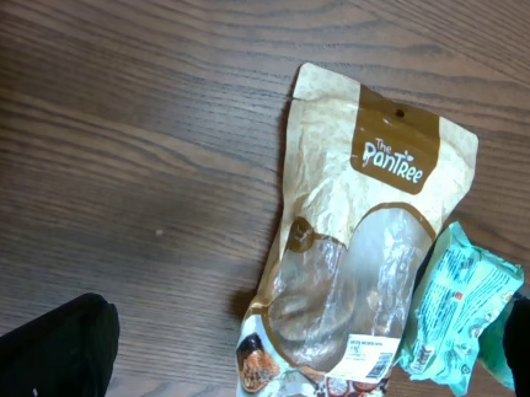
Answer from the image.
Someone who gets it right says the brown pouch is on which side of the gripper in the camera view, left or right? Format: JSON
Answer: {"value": "right"}
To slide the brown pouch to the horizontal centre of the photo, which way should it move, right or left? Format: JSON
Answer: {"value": "left"}
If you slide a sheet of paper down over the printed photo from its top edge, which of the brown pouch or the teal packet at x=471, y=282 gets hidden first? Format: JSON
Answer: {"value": "the brown pouch"}
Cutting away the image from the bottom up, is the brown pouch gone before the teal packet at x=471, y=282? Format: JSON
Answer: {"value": "no"}
